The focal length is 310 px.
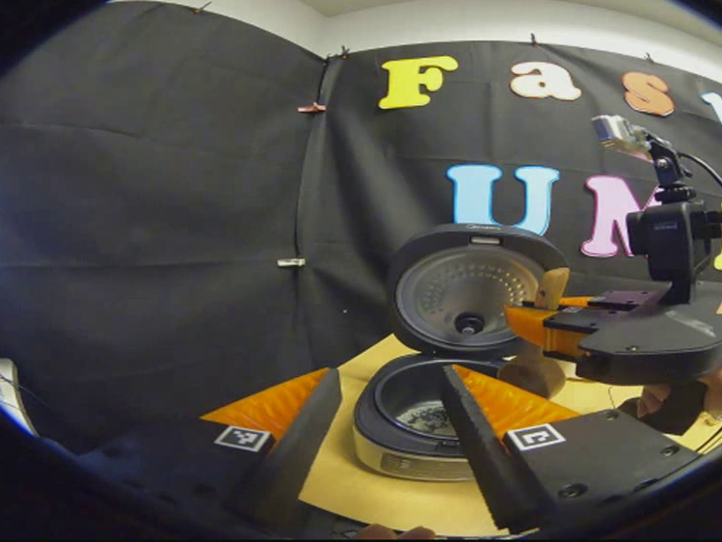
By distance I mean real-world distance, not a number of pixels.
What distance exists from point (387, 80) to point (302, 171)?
528 mm

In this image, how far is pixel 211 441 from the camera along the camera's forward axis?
0.238ft

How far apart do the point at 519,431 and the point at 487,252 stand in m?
0.319

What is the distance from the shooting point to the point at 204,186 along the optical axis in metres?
0.833

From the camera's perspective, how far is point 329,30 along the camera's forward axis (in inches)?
41.36

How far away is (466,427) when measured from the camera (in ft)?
0.337

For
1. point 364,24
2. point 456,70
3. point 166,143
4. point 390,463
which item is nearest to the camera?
point 390,463

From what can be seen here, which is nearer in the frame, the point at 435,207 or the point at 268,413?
the point at 268,413

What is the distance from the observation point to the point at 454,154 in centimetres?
87.4

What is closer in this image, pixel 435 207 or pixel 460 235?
pixel 460 235

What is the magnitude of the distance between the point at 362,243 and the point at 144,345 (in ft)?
2.742

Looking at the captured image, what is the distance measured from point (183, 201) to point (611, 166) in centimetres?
128.6

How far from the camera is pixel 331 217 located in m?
1.130

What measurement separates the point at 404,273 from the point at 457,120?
0.751m

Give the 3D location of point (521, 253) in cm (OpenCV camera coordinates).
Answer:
(19.8, -2.3, 34.3)

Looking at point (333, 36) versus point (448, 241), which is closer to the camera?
point (448, 241)

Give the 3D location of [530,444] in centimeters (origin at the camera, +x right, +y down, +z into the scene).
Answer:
(4.7, 5.9, 6.6)

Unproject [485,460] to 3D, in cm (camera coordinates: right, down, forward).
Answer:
(3.7, 7.0, 7.5)

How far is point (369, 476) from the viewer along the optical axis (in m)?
0.319

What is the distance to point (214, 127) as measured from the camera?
80.3 centimetres

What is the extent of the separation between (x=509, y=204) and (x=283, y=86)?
0.964m

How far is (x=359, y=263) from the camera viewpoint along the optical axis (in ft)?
3.590

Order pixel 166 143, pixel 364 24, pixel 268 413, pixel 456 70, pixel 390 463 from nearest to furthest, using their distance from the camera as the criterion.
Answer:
pixel 268 413, pixel 390 463, pixel 166 143, pixel 456 70, pixel 364 24
